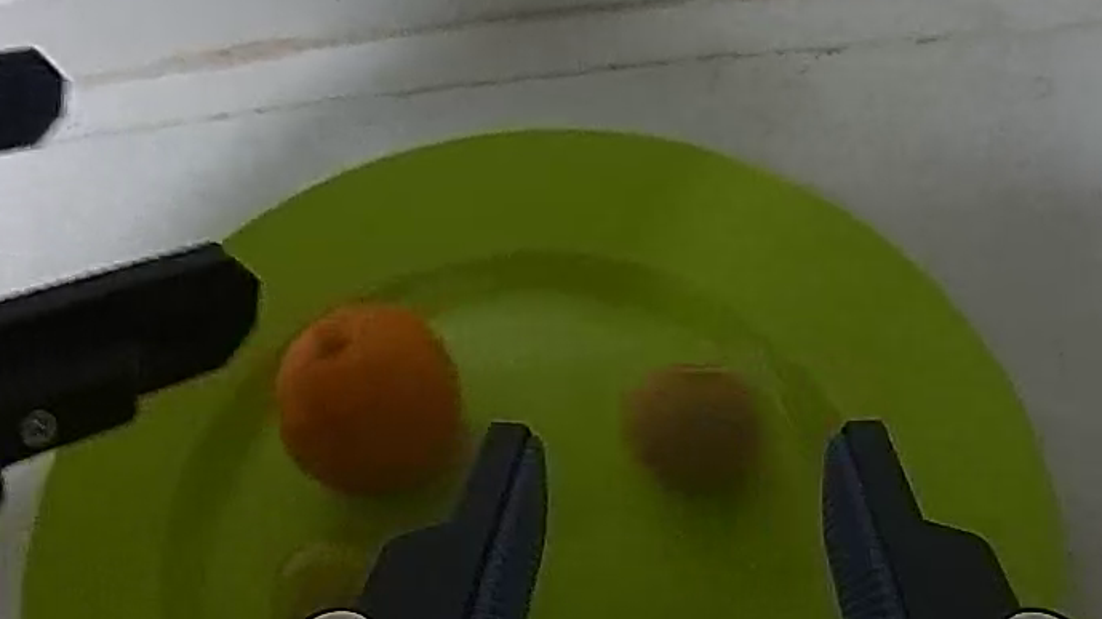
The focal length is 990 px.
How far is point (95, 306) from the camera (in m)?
0.10
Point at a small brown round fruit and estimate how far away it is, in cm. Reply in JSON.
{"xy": [691, 423], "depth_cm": 19.2}
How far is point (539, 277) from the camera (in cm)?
23.6
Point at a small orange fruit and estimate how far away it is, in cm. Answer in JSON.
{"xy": [371, 415], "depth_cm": 18.1}
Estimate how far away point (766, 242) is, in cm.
22.9
